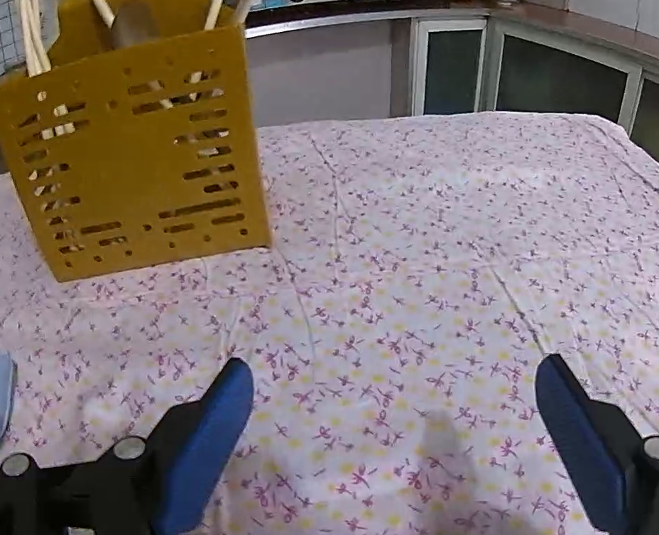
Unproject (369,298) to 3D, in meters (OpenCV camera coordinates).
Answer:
(0.020, 0.016, 0.220)

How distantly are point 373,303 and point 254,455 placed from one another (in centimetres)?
9.7

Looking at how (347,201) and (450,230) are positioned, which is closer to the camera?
(450,230)

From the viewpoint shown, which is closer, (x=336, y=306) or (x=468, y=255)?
(x=336, y=306)

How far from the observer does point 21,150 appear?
194 millimetres

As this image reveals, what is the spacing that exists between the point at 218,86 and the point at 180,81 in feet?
0.065

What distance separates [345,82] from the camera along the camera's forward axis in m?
1.163

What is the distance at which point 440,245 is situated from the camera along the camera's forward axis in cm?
24.8

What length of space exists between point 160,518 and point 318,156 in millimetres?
308

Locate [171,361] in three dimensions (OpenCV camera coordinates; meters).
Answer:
(-0.076, 0.045, 0.197)

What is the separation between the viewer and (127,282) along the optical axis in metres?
0.246

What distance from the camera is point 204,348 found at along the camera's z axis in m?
0.203

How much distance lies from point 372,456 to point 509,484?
0.053 meters

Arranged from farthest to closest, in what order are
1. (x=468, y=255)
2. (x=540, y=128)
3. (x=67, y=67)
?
1. (x=540, y=128)
2. (x=468, y=255)
3. (x=67, y=67)

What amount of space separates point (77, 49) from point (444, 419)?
30.3 cm

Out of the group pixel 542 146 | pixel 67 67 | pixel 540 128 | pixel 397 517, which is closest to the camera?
pixel 397 517

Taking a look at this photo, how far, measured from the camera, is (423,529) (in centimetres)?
13.0

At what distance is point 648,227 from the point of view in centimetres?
24.4

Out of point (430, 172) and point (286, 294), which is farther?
point (430, 172)

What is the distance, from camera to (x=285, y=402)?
0.583ft

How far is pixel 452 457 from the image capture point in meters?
0.150

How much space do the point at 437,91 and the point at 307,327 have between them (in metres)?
1.265

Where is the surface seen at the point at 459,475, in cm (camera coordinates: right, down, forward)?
(4.5, 7.8, 14.4)
